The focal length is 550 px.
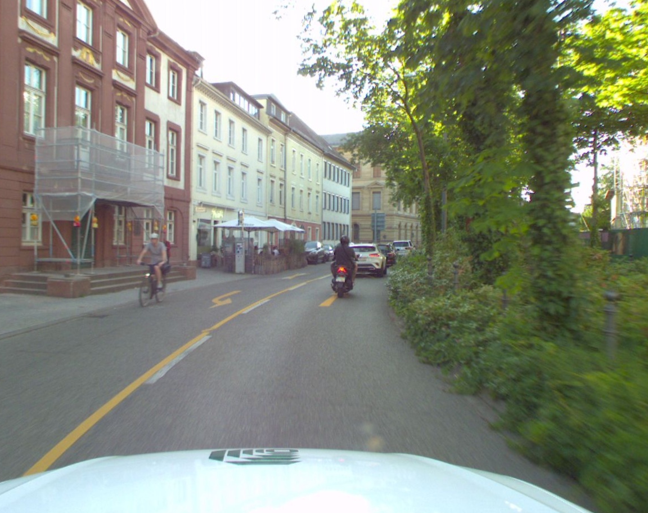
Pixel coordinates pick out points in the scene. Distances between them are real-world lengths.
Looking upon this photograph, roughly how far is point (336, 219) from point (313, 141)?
9.73 metres

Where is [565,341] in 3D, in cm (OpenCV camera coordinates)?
(228, 80, 571)

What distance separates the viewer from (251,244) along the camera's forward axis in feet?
109

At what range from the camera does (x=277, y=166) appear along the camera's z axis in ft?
151

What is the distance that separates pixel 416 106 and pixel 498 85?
1052mm

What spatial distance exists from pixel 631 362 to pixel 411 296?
15.8ft

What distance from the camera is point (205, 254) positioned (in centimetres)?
2954

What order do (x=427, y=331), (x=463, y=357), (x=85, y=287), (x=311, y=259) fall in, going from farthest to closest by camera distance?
(x=311, y=259) > (x=85, y=287) > (x=427, y=331) > (x=463, y=357)

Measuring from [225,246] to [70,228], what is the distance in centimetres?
1086

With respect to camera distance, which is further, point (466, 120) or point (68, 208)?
point (68, 208)

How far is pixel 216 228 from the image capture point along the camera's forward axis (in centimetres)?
3307

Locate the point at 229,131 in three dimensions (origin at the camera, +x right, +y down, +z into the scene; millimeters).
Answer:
(-6294, -7984, 34647)

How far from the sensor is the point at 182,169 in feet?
90.0

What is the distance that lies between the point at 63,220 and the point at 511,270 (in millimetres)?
13743

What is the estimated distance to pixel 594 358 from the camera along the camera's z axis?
4801 mm

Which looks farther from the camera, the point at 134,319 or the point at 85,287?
the point at 85,287

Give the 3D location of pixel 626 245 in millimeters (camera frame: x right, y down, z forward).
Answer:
(10488, -408, 21133)

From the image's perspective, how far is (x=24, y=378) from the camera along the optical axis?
235 inches

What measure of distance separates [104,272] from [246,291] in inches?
189

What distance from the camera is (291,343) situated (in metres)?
8.24

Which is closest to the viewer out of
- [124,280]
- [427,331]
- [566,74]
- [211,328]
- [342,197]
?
[566,74]

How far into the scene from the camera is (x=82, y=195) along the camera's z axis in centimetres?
1561

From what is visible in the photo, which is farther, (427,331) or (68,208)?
(68,208)
